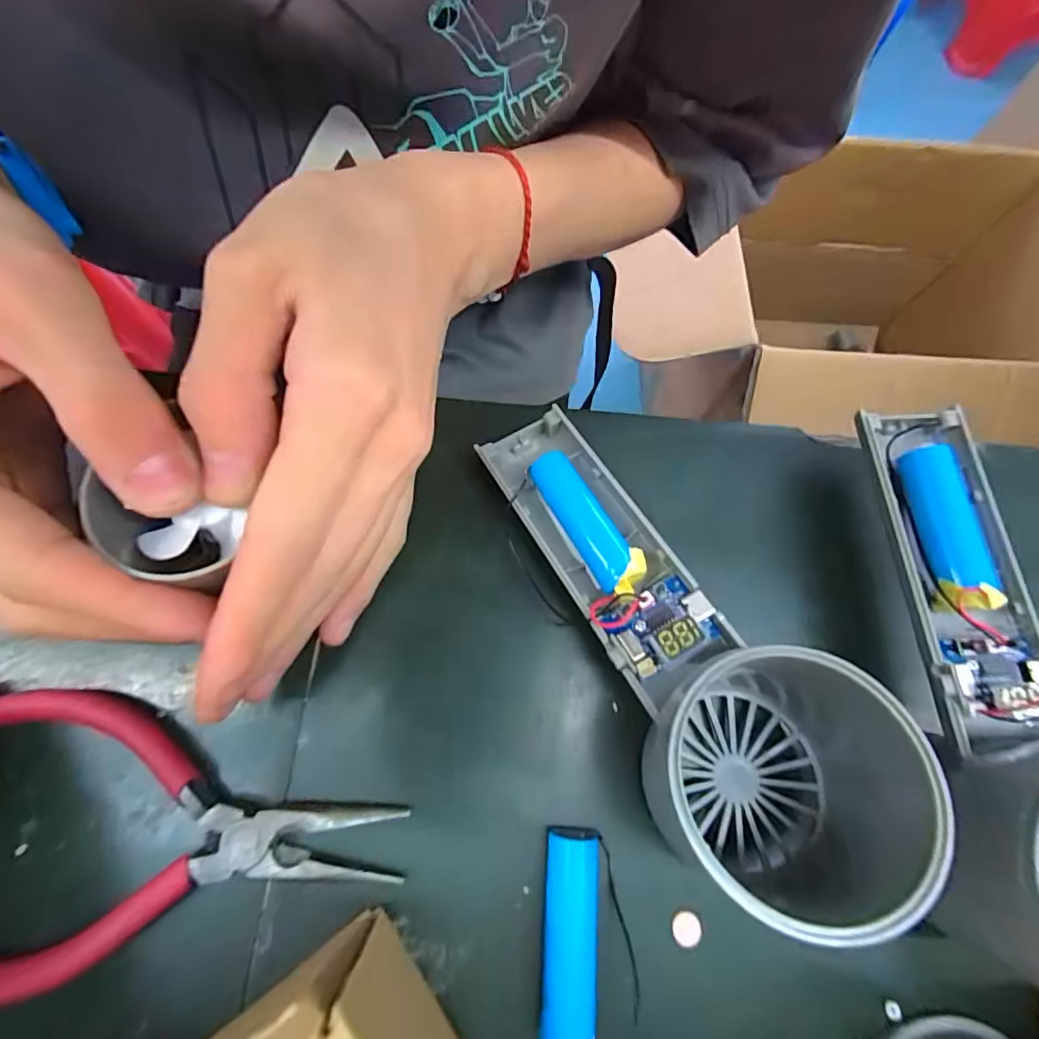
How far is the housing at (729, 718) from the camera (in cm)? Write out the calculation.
Edge pixels: (477, 446), (954, 858)
Actual size ≈ 18.0 cm
Size in pixels = √((954 − 477)² + (858 − 446)²) = 630 px
Focal length ≈ 520 px
Depth = focal length × actual size / size in pixels = 520 × 18.0 / 630 = 14.9 cm
